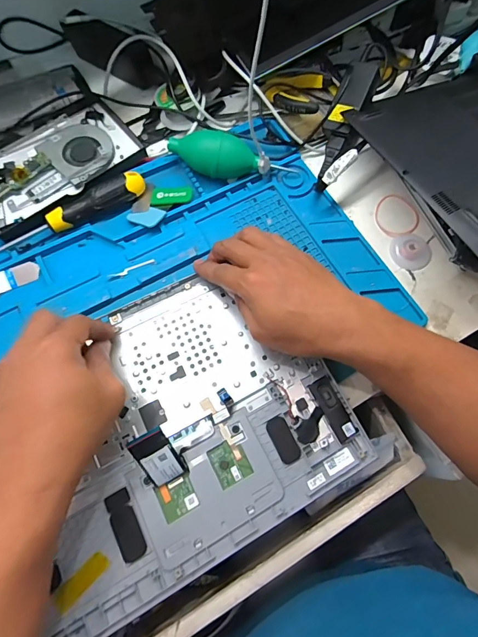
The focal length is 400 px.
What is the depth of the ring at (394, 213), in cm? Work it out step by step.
Opposite edges: (373, 215), (420, 215)
True size ≈ 5.5 cm
Apparent size = 420 − 373 = 47 px
Distance from the camera = focal length × true size / apparent size = 400 × 5.5 / 47 = 46.8 cm
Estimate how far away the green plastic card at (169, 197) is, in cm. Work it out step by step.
Opposite edges: (150, 197), (193, 196)
True size ≈ 4.8 cm
Apparent size = √((193 − 150)² + (197 − 196)²) = 43 px
Distance from the camera = focal length × true size / apparent size = 400 × 4.8 / 43 = 44.7 cm
